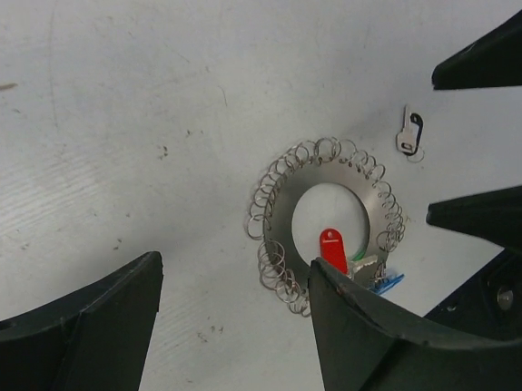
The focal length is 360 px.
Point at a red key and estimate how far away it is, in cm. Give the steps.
Position in the image: (331, 247)
Edge pixels: (320, 254), (344, 249)
Size in the image = √((344 − 320)² + (254 − 249)²) = 25 px
True size ≈ 2.3 cm
Distance from the camera = focal length × true size ÷ size in the image = 360 × 2.3 ÷ 25 = 33.1 cm
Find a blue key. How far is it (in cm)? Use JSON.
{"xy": [391, 281], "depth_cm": 35.6}
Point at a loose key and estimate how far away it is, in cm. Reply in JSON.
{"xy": [408, 134], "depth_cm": 38.0}
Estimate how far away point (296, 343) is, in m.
0.32
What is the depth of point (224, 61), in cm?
30.2
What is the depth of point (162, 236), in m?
0.28
